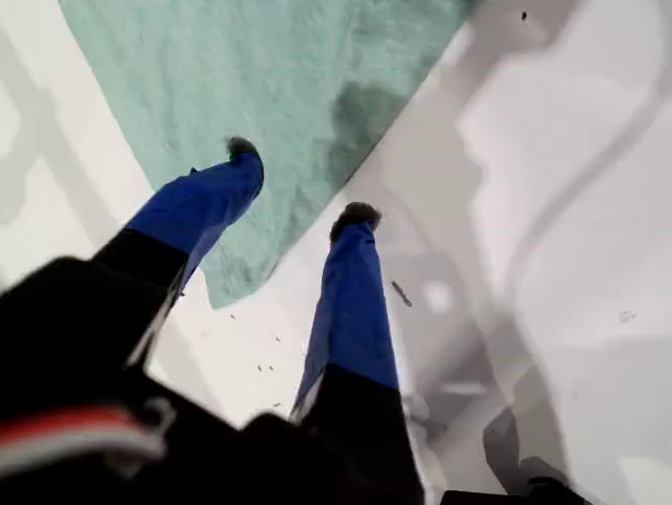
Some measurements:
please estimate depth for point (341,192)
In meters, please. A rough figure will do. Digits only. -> 0.28
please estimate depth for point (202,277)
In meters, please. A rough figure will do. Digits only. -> 0.34
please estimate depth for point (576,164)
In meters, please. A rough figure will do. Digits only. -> 0.23
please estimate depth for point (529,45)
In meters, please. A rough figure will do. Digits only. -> 0.23
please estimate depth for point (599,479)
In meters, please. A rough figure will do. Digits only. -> 0.27
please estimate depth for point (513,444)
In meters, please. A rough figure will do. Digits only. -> 0.28
